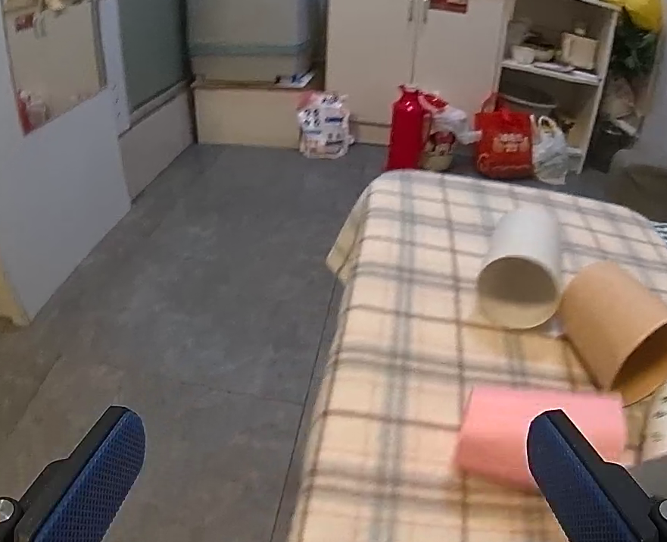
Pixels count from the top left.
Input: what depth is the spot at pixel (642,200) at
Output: 929 millimeters
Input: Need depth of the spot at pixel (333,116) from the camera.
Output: 1753 millimeters
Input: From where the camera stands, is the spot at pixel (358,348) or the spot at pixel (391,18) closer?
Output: the spot at pixel (358,348)
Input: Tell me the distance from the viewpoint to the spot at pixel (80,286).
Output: 1149 millimeters
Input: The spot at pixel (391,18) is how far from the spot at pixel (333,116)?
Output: 460 millimeters
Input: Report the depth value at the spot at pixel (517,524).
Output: 230 millimeters
